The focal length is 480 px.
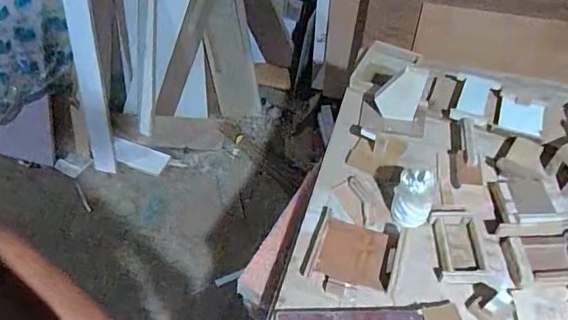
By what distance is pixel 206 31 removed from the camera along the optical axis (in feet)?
6.783

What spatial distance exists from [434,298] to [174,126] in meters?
1.482

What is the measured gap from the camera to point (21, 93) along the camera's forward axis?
1.901m

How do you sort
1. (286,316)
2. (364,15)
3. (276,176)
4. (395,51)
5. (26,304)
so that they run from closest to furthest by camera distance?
1. (26,304)
2. (286,316)
3. (395,51)
4. (364,15)
5. (276,176)

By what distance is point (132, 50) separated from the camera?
2024 mm

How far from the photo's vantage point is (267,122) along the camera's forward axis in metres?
2.024

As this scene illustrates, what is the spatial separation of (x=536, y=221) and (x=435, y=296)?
21.6 centimetres

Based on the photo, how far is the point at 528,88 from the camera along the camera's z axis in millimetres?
977

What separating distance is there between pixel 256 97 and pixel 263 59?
6.53 inches

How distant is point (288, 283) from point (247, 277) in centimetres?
14.3

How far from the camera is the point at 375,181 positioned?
2.947ft

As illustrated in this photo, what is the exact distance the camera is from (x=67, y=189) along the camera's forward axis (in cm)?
188.3

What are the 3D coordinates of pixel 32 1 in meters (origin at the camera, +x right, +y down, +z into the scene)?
(-0.942, -0.591, 1.785)

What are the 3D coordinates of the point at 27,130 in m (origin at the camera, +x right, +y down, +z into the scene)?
(-1.042, -0.122, 1.939)

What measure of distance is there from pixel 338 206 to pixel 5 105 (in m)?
1.661

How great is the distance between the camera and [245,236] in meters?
1.691

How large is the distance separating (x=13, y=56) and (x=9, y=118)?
0.854 ft

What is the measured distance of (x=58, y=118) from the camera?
6.207ft

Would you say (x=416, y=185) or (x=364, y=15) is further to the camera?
(x=364, y=15)

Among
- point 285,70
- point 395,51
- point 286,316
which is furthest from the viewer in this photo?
point 285,70

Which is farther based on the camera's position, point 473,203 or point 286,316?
point 473,203

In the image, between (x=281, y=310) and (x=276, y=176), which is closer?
(x=281, y=310)

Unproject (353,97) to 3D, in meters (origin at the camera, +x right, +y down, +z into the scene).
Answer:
(0.147, -0.133, 1.017)
